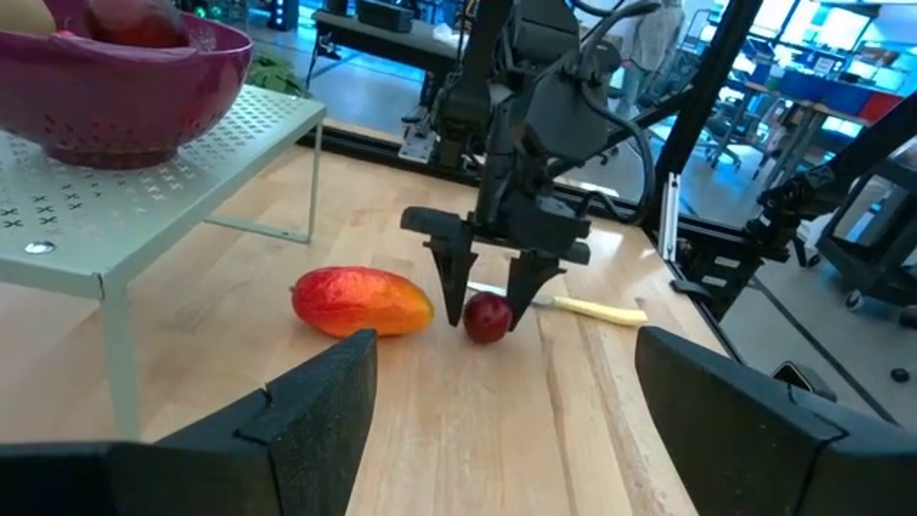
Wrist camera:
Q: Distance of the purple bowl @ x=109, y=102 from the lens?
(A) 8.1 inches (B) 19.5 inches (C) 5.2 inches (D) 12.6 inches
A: A
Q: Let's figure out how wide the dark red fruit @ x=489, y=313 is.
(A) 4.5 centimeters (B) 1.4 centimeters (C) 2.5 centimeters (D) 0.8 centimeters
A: A
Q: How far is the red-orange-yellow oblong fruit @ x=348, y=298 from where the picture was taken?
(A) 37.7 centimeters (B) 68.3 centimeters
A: A
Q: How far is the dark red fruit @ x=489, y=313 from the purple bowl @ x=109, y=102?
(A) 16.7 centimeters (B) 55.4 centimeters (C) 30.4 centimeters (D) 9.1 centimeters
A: C
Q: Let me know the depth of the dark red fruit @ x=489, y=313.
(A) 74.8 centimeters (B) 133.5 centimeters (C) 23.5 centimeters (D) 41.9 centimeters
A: D
